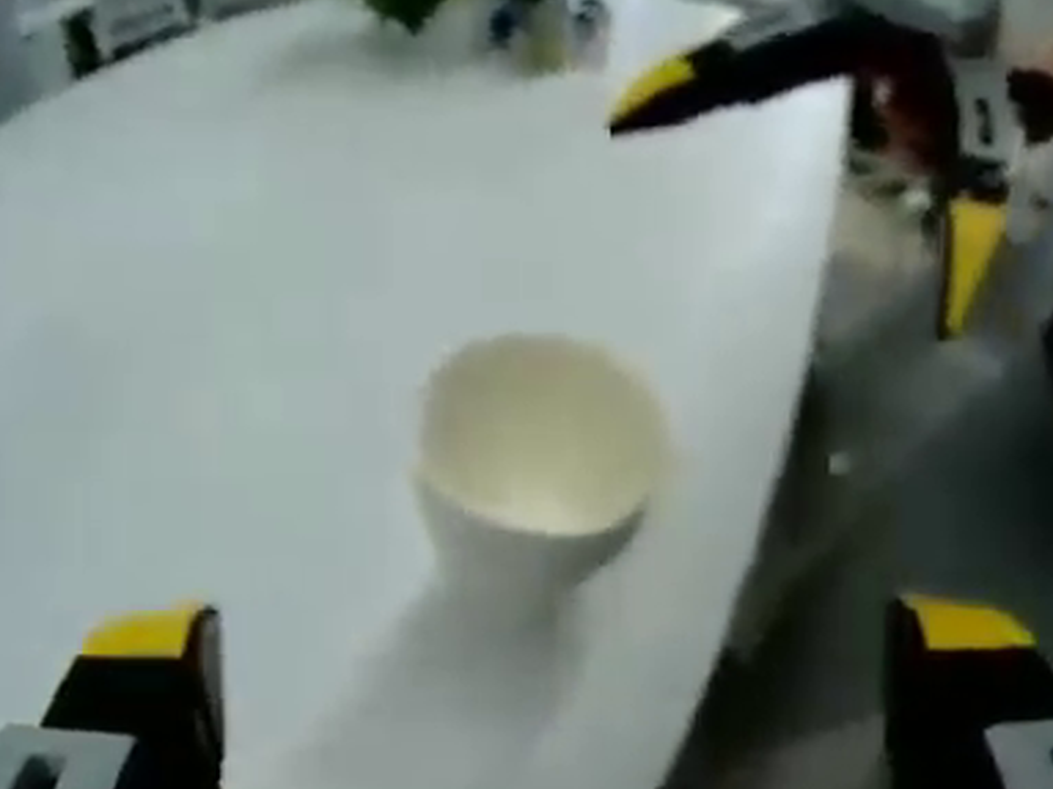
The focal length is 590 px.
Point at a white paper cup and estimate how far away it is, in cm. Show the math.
Position in the image: (542, 449)
Endpoints: (419, 465), (666, 465)
Span in pixels = 666 − 419 = 247 px
Physical span ≈ 7.0 cm
Distance = focal length × physical span ÷ span in pixels = 590 × 7.0 ÷ 247 = 16.7 cm
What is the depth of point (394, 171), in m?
0.491
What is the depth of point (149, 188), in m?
0.450
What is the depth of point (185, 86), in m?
0.657
